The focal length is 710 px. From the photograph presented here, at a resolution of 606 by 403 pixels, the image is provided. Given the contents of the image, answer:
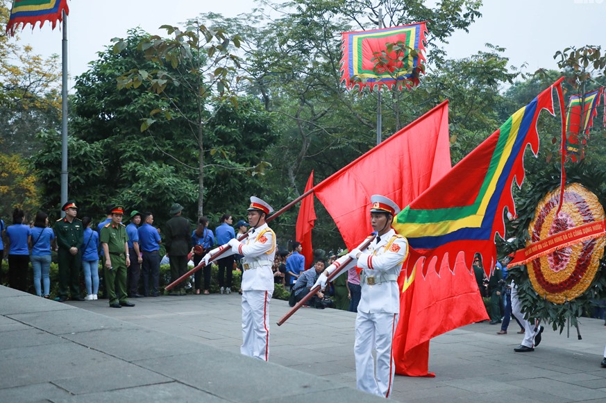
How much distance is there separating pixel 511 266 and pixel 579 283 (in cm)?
105

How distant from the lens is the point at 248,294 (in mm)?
7964

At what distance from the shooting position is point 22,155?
32.7 metres

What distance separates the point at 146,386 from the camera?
401 cm

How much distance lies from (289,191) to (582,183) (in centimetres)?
1792

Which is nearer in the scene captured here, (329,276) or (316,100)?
(329,276)

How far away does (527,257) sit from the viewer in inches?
358

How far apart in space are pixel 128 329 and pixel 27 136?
100 ft

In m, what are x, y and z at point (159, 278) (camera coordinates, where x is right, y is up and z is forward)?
(-3.07, -1.65, 15.21)

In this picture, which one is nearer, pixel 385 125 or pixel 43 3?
pixel 43 3

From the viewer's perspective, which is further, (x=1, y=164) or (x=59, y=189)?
(x=1, y=164)

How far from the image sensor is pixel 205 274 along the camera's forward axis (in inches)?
618

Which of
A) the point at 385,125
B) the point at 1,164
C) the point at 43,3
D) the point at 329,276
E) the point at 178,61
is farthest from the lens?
the point at 1,164

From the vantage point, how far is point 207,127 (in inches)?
868

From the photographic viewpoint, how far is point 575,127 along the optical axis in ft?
43.4

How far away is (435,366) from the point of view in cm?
832

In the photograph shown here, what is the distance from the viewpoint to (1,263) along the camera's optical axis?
43.3ft

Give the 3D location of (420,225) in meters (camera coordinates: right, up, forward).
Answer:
(1.17, -0.23, 7.00)

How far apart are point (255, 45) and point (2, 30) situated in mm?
11718

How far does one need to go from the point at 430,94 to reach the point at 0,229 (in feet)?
31.9

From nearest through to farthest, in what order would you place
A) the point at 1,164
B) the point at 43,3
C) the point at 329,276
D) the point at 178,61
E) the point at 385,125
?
1. the point at 329,276
2. the point at 43,3
3. the point at 178,61
4. the point at 385,125
5. the point at 1,164

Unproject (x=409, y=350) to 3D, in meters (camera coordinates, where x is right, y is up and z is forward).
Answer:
(1.15, -1.62, 7.65)

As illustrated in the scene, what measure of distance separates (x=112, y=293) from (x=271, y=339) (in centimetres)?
400
